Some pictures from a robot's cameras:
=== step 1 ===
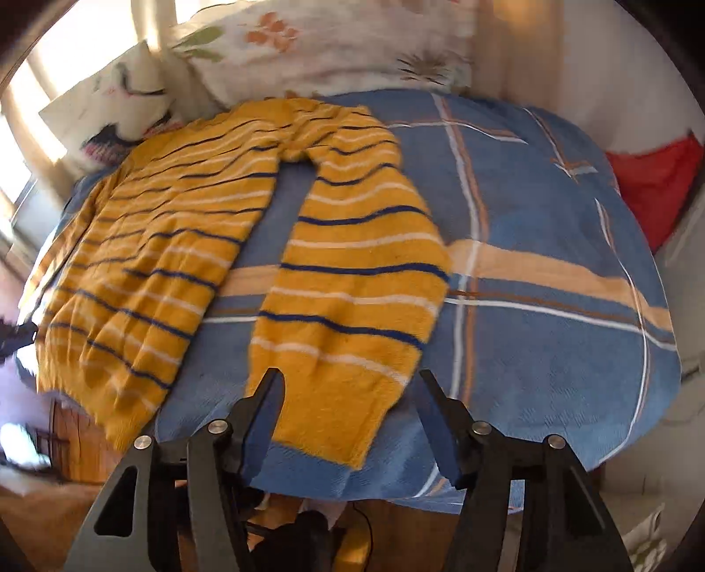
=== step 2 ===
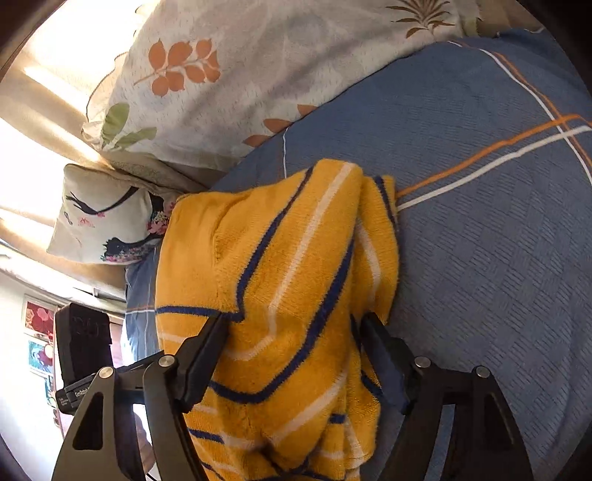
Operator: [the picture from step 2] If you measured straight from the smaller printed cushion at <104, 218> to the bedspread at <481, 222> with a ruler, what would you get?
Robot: 18.2 inches.
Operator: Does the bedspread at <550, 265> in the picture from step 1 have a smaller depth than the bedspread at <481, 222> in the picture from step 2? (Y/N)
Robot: N.
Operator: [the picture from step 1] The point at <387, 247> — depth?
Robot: 6.8 inches.
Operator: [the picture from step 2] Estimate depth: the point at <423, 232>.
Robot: 4.1 inches.
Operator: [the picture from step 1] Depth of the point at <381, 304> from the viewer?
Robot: 6.4 inches.
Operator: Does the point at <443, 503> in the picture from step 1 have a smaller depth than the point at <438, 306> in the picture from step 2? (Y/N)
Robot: N.
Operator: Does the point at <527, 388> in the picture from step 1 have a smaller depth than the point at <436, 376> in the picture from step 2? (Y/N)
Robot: N.
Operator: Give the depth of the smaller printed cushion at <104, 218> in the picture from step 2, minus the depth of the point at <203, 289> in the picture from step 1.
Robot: 3.8 inches.
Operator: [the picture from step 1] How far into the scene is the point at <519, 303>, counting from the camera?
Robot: 6.3 inches.
